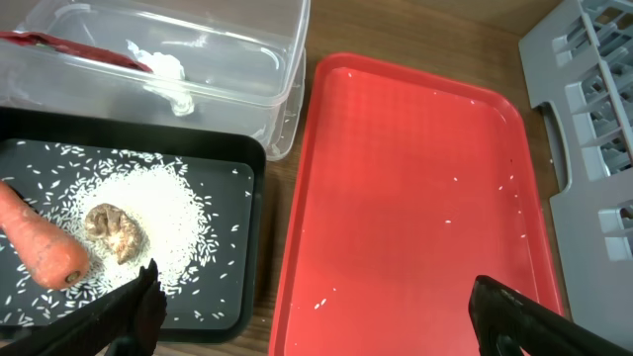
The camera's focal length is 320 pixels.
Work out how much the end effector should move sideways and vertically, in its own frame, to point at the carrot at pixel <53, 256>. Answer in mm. The in-plane displacement from the gripper axis to the carrot at pixel <53, 256> amounts to 197 millimetres to the left and 85 millimetres down.
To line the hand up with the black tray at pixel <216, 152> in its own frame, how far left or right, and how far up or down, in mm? Move 103 millimetres to the left and 49 millimetres down.
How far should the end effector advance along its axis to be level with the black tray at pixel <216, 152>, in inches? Approx. 9.3 inches.
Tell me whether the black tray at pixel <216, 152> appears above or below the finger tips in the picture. In the picture, the black tray at pixel <216, 152> is above the finger tips.
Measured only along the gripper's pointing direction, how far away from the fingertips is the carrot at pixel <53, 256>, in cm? 11.8 centimetres along the approach axis.
